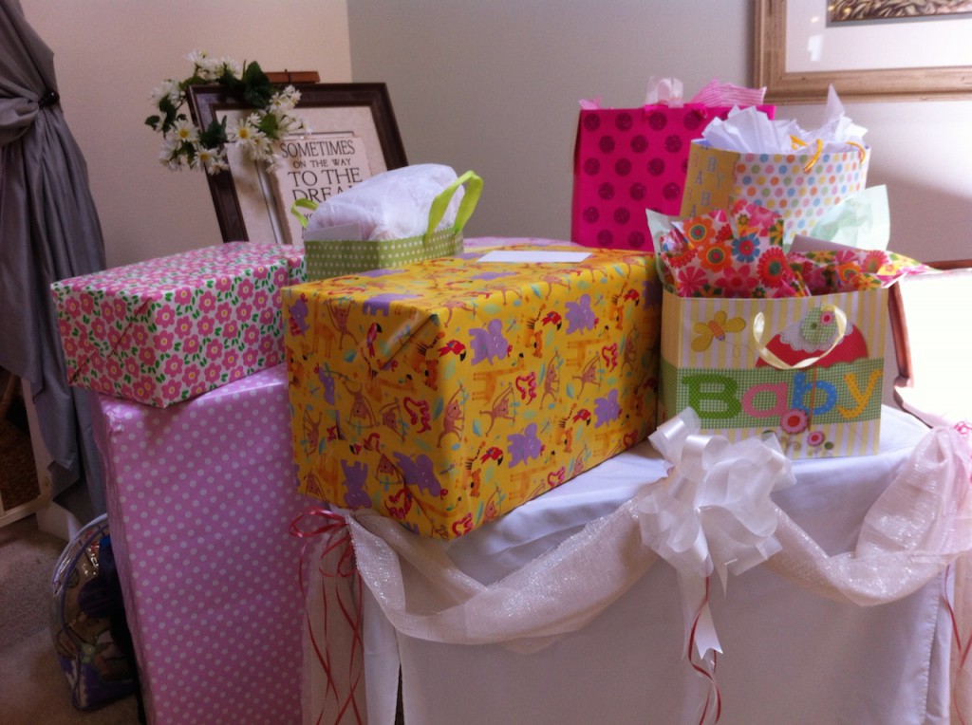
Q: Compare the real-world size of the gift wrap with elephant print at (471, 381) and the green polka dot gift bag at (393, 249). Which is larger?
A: the gift wrap with elephant print
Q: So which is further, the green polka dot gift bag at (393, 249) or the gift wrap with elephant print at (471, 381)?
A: the green polka dot gift bag
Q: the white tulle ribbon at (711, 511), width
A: 0.16 m
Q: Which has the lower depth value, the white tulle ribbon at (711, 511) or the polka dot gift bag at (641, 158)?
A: the white tulle ribbon
